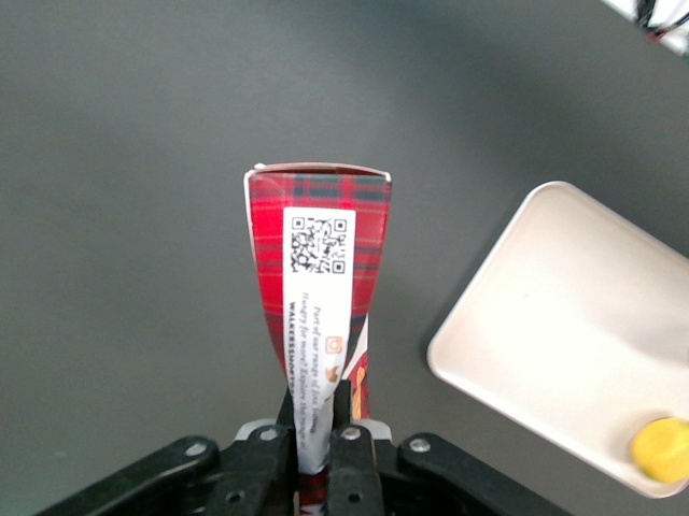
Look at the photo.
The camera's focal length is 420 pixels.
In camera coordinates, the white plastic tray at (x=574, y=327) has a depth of 20 inches.
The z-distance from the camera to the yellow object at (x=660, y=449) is 19 inches.
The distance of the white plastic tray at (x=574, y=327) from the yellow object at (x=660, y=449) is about 7 inches.
